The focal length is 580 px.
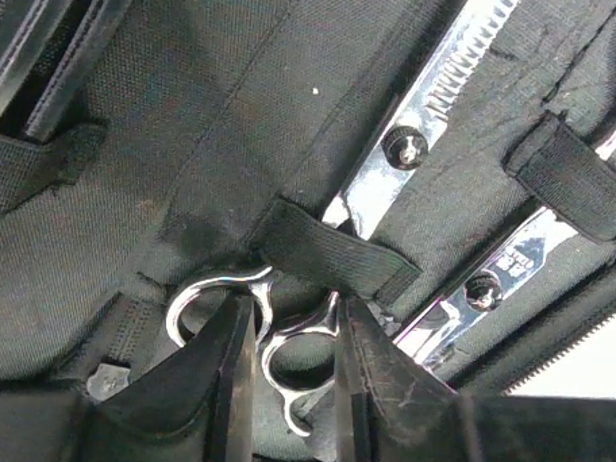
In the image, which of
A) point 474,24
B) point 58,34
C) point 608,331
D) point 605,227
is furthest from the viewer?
point 608,331

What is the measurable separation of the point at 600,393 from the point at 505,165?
0.098m

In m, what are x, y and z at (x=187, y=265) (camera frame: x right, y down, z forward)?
(-0.030, 0.008, 0.144)

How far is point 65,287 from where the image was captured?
13.8cm

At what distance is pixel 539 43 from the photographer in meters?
0.118

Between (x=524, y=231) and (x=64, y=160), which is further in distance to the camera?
(x=524, y=231)

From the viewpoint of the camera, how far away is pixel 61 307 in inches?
5.58

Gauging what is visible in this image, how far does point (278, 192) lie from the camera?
0.445 feet

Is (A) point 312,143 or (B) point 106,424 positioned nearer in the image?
(B) point 106,424

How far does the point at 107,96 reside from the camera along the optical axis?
0.111 m

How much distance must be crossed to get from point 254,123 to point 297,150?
1.1 centimetres

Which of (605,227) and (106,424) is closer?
(106,424)

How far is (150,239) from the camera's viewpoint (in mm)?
137

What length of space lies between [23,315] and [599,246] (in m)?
0.142

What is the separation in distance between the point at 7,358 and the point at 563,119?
0.479 ft

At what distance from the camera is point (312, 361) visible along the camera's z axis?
16.3 cm

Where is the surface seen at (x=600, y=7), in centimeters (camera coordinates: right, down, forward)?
(5.8, -4.4, 11.5)

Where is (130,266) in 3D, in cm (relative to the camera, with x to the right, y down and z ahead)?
(-4.3, 0.9, 14.0)

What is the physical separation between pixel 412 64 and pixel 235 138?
40 mm

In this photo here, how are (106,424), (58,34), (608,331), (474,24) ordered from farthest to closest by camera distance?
(608,331) → (474,24) → (58,34) → (106,424)

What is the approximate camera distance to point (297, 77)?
0.121m

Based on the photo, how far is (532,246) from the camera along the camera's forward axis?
0.142 meters
